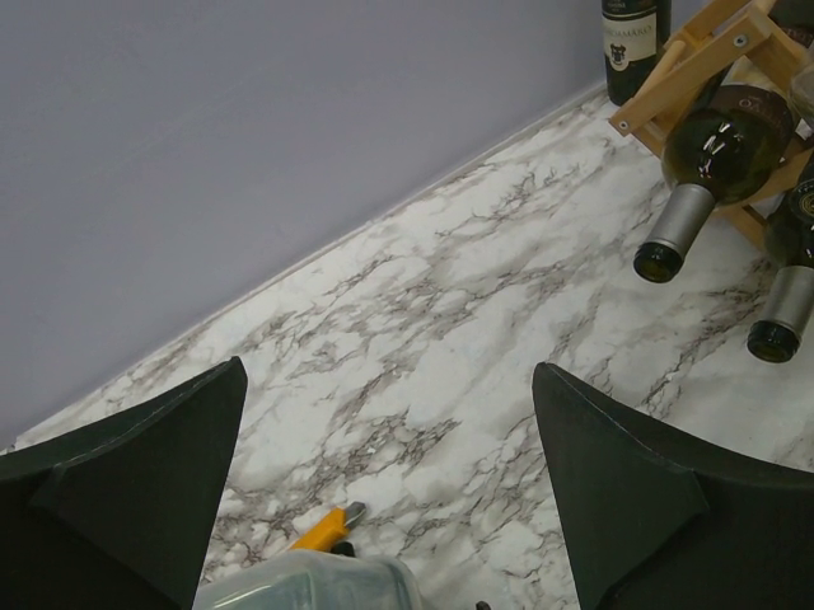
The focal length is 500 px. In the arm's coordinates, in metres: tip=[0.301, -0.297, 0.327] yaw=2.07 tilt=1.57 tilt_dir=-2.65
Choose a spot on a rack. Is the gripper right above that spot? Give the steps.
Rack: at (693, 57)
Spot straight below the gripper: (533, 586)
Error right in the image: about 0.183 m
Error up in the image: about 0.263 m
Image right, in the arm's axes = (cos(yaw), sin(yaw)) = (cos(2.07), sin(2.07)) = (-0.479, 0.878)
Image up, in the arm's axes = (-sin(yaw), cos(yaw)) = (-0.878, -0.479)
Move = error right * image right + error up * image up = 0.183 * (-0.479, 0.878) + 0.263 * (-0.878, -0.479) = (-0.319, 0.035) m
Target = tip + move = (0.301, -0.297) + (-0.319, 0.035) = (-0.018, -0.262) m
Length of the move = sqrt((-0.319)^2 + 0.035^2) = 0.321 m
Lined up (within 0.02 m)? 0.321 >= 0.02, so no
